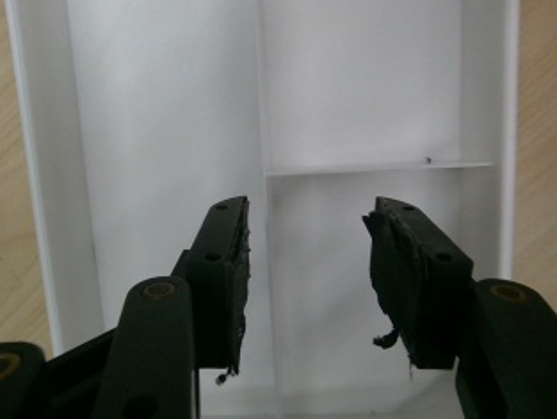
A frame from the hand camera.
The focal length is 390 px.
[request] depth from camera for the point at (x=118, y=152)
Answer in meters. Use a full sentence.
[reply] The camera is separated from the point at (x=118, y=152) by 0.155 m.
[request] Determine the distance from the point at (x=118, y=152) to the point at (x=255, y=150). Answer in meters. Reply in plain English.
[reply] Straight-line distance, the point at (x=118, y=152) to the point at (x=255, y=150): 0.055 m.
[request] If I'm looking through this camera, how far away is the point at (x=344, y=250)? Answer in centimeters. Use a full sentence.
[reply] The point at (x=344, y=250) lies at roughly 15.6 cm from the camera.
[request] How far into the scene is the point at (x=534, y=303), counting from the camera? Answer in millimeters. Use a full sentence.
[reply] The depth of the point at (x=534, y=303) is 72 mm.
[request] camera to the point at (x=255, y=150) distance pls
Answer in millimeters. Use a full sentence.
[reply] In this image, the depth of the point at (x=255, y=150) is roughly 152 mm.
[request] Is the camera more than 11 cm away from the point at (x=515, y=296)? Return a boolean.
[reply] False
